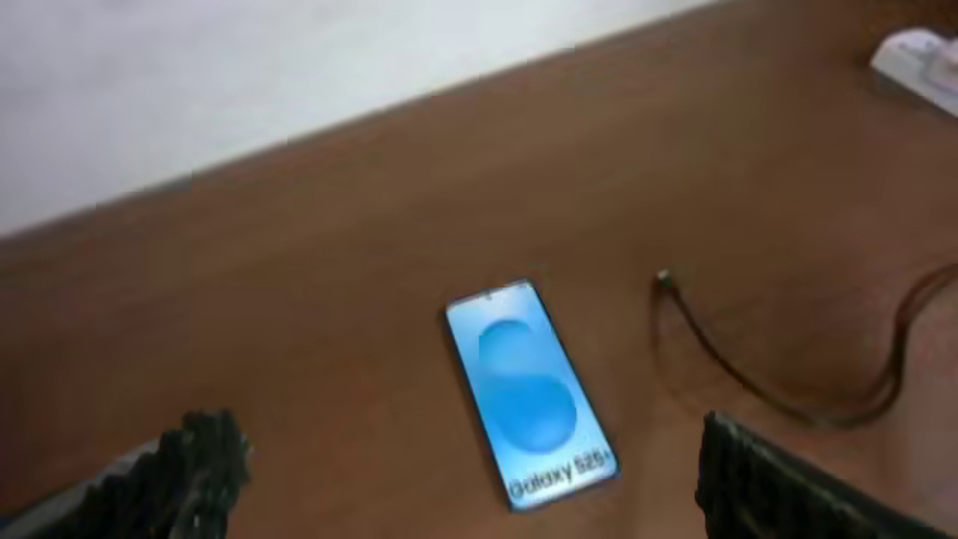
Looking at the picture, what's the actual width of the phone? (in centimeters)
7.3 centimetres
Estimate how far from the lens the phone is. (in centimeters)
31.7 centimetres
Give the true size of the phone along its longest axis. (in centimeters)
15.7 centimetres
